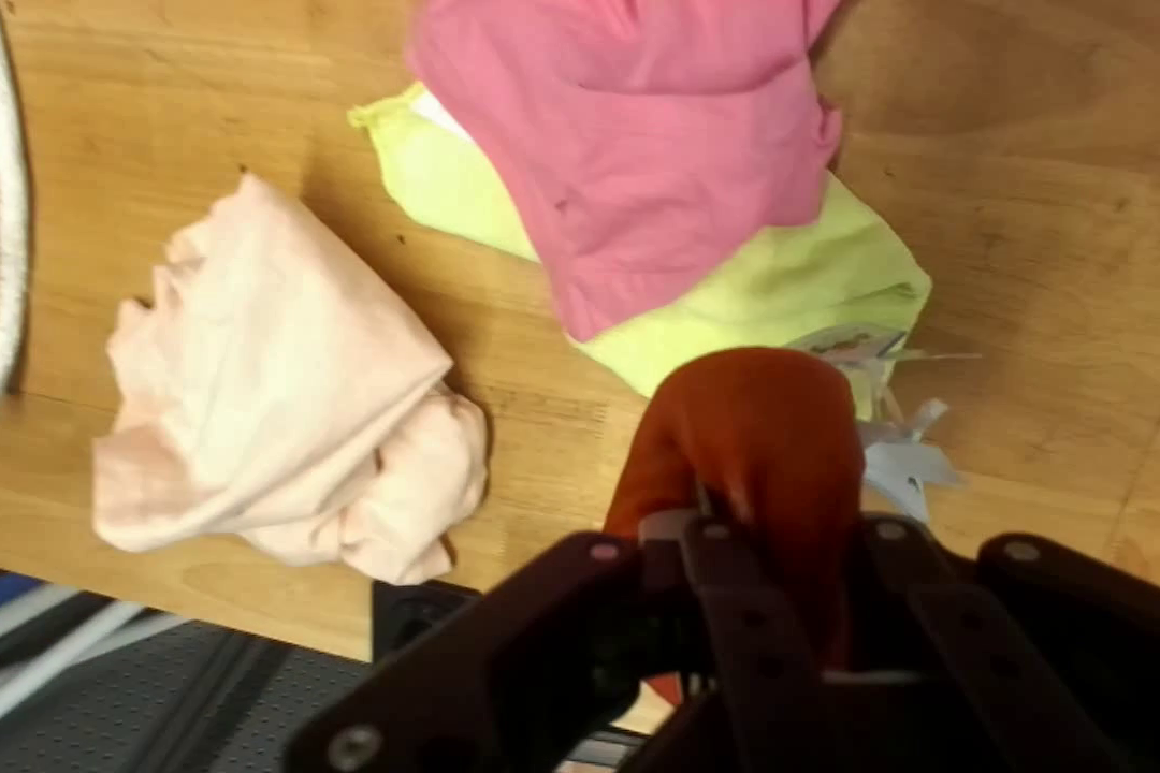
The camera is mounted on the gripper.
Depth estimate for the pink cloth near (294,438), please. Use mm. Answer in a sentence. The pink cloth near (294,438) is at a depth of 360 mm.
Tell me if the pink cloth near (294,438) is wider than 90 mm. Yes
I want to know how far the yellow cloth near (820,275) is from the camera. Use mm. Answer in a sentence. Relative to the camera, the yellow cloth near (820,275) sits at a depth of 345 mm.
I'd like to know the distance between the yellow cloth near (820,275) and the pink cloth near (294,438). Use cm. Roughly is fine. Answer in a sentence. The direct distance between the yellow cloth near (820,275) and the pink cloth near (294,438) works out to 25 cm.
